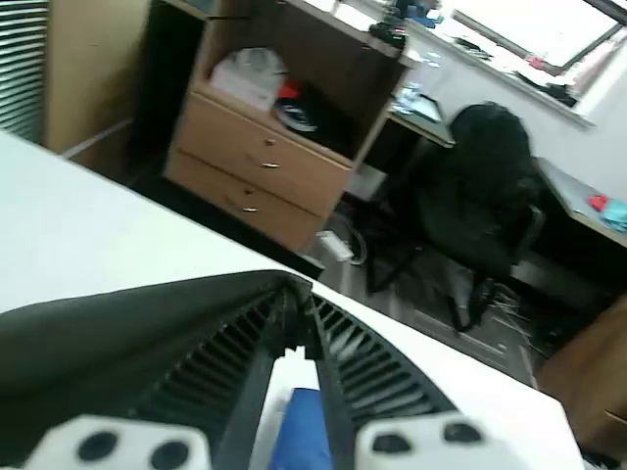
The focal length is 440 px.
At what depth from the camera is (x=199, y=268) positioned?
0.547 meters

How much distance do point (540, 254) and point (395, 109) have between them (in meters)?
1.073

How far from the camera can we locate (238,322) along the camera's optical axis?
4.49 inches

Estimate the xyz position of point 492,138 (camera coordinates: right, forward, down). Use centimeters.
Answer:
(68.2, 179.4, -39.2)

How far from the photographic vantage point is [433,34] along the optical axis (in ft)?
6.560

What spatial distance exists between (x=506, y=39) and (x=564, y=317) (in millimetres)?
1389

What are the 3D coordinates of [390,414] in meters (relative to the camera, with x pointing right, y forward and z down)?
(0.012, 0.082, 0.033)

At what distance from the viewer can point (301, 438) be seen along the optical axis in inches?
15.04

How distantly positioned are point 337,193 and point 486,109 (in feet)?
2.640

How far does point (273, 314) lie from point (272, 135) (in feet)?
4.478

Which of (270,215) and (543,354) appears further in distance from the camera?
(543,354)

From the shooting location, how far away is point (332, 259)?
2.007m

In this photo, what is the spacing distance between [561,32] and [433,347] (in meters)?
1.929

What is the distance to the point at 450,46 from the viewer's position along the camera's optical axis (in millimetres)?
2009

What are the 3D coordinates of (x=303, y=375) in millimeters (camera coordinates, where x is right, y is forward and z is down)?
(-23, 488, 155)

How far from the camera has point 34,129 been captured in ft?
4.726

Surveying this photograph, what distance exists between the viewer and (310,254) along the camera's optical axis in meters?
1.971

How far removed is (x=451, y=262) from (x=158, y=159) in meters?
1.524

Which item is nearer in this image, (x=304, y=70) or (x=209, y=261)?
(x=209, y=261)

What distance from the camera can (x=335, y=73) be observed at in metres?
1.580

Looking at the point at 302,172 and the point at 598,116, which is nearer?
the point at 302,172

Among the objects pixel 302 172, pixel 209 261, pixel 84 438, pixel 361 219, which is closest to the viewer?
pixel 84 438

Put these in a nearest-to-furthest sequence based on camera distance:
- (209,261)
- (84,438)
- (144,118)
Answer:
(84,438)
(209,261)
(144,118)
